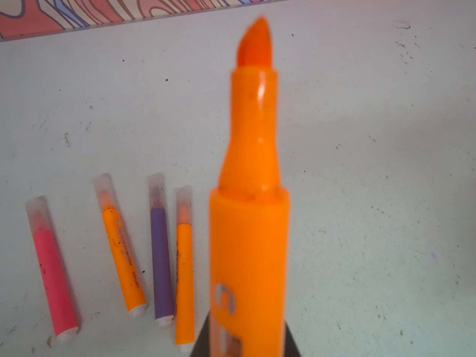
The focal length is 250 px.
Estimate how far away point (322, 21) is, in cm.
42.7
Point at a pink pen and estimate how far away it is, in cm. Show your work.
Location: (37, 208)
Opposite edges: (34, 198), (69, 339)
Size in pixels = √((69 − 34)² + (339 − 198)²) = 145 px
Real size ≈ 13.6 cm
Depth = focal length × real size ÷ size in pixels = 250 × 13.6 ÷ 145 = 23.4 cm
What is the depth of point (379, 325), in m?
0.22
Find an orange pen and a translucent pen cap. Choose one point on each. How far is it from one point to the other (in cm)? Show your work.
Orange pen: pixel (132, 288), depth ≈ 21.9 cm
Translucent pen cap: pixel (184, 219), depth ≈ 25.6 cm
Difference in the image plane ≈ 6.2 cm
Depth difference = 25.6 − 21.9 = 3.7 cm
Total distance = √(difference in the image plane² + depth difference²) = √(6.2² + 3.7²) = 7.2 cm
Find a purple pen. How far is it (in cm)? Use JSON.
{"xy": [156, 191], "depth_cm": 26.9}
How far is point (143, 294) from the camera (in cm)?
22.2
